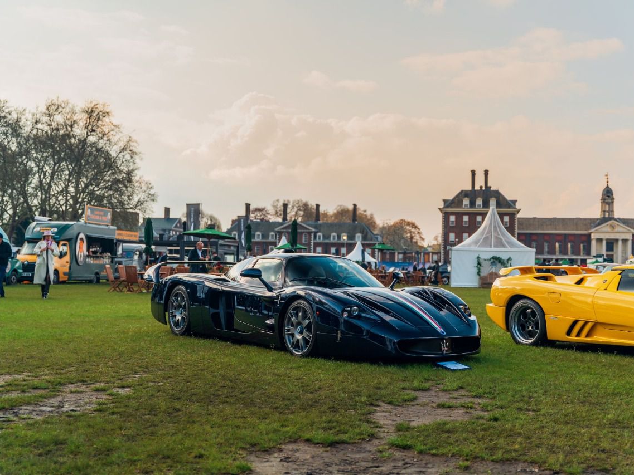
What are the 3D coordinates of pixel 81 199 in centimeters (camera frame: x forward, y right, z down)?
(5977, -1980, -324)

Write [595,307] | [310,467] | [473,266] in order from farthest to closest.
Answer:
1. [473,266]
2. [595,307]
3. [310,467]

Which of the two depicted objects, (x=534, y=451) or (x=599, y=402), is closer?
(x=534, y=451)

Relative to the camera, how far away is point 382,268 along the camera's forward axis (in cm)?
4827

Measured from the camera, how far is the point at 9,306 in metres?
16.9

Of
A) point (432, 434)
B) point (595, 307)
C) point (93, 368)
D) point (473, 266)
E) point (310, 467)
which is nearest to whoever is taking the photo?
point (310, 467)

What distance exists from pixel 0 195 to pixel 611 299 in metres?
56.5

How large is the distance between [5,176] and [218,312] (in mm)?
51924

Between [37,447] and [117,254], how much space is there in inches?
1497

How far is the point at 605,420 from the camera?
5.42 m

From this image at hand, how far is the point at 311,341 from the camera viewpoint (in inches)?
334

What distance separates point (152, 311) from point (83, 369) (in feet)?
13.1

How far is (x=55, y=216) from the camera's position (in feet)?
193

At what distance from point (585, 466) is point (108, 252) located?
37.7 m

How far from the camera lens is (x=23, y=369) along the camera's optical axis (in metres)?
7.73

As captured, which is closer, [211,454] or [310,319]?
[211,454]

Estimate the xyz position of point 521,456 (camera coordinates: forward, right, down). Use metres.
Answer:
(4.42, 1.29, 1.38)

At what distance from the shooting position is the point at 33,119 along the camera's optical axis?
58.8m

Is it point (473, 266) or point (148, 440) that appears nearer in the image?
point (148, 440)

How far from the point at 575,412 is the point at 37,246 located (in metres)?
18.2

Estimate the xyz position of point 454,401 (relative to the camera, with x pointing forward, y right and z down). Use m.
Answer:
(6.16, 1.20, 1.44)

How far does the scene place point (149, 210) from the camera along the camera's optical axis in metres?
62.4

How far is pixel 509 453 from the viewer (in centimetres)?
448
